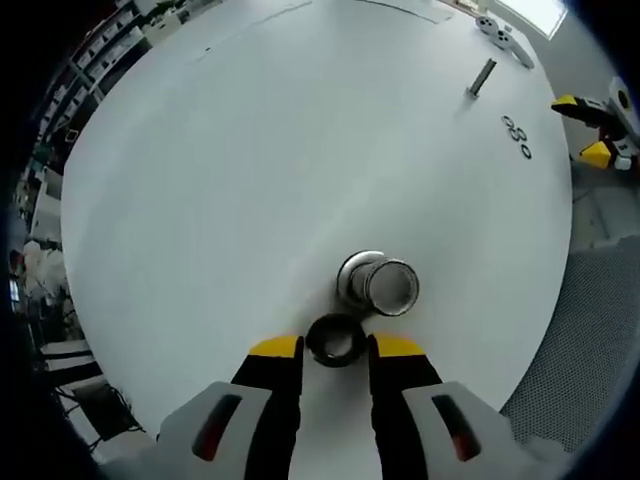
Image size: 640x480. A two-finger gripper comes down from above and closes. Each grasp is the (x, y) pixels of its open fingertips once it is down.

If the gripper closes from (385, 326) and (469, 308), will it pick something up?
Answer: No

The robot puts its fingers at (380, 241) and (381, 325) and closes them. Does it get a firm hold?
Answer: Yes

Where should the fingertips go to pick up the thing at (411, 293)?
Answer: [[365, 327], [385, 241]]

